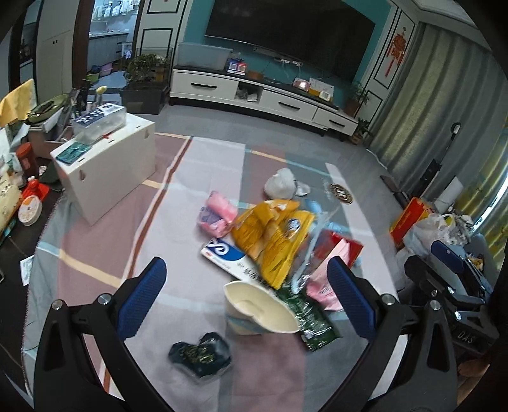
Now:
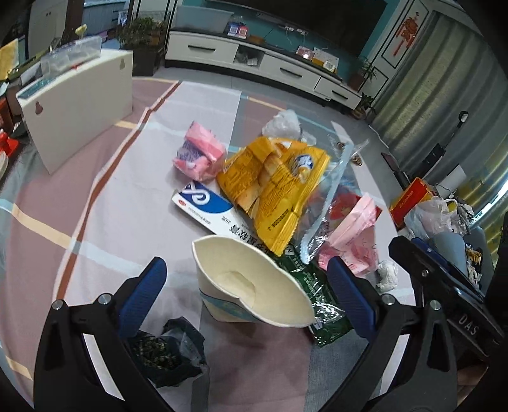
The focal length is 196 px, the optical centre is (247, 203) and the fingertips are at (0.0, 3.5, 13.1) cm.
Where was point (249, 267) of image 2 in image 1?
[257, 297]
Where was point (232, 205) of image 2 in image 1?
[244, 254]
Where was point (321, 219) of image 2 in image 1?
[305, 263]
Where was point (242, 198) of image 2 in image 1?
[252, 250]
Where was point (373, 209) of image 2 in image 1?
[347, 250]
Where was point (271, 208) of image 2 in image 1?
[271, 258]
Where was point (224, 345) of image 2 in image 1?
[243, 351]
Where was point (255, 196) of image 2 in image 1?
[261, 249]
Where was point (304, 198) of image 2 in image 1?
[293, 250]
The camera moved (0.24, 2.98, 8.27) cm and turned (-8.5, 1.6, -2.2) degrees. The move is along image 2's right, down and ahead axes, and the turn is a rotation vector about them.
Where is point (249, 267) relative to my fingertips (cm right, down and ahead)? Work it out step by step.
Same point in image 1: (257, 297)
Lens distortion: small
Without the rotation = (257, 297) rotated by (8.5, -1.6, 2.2) degrees = (248, 264)
Parallax in y = 264 - 267 = -3 px, too small to triangulate
Depth ≈ 11.8 cm
Right of the camera ≈ 0.2 cm
Down from the camera ≈ 4.0 cm
From the fingertips = (right, down, depth) - fingertips = (0.2, 4.0, 11.8) - (0.0, 3.5, 13.1) = (0.2, 0.5, -1.3) cm
Between the fingers? yes
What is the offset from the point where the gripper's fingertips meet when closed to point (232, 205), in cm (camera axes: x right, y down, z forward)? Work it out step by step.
Same point in image 1: (244, 254)
Lens distortion: too large to triangulate
Depth ≈ 20.9 cm
Right of the camera = (x - centre x) * depth / focal length = (232 - 247) * 20.9 / 196 = -1.6 cm
Down from the camera = (y - centre y) * depth / focal length = (205 - 203) * 20.9 / 196 = 0.2 cm
From the fingertips = (right, down, depth) - fingertips = (-1.6, 0.2, 20.9) - (0.0, 3.5, 13.1) = (-1.6, -3.3, 7.8) cm
Between the fingers? no
